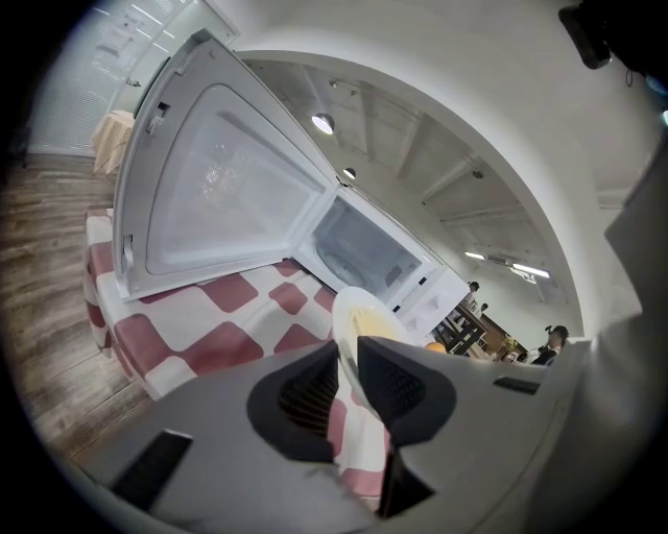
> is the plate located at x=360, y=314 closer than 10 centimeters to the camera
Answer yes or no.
no
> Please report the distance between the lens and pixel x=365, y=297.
0.177 meters
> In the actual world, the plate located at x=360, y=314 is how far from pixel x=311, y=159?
0.232 meters
